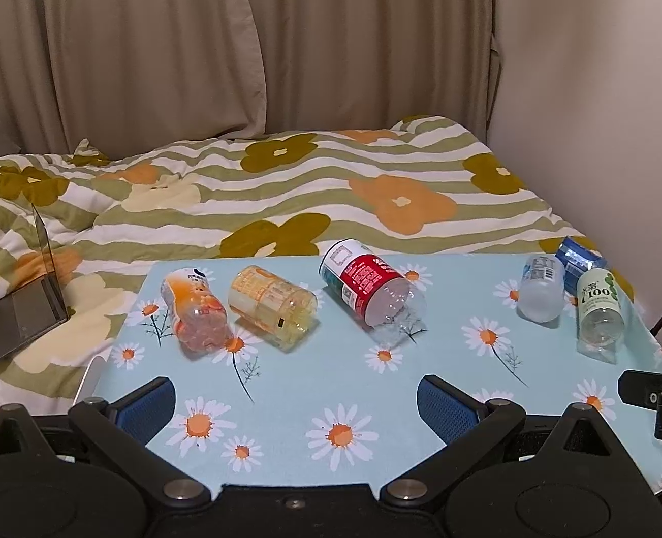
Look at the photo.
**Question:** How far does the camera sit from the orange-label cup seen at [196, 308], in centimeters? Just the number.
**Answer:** 36

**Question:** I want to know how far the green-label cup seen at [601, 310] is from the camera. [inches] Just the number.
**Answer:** 14

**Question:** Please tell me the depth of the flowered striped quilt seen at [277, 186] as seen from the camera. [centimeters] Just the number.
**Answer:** 104

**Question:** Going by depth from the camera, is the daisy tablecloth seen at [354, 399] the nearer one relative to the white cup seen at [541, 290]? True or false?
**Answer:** true

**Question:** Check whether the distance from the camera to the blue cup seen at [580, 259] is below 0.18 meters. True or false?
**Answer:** false

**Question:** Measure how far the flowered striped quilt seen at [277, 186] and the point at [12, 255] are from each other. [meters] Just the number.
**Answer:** 0.77

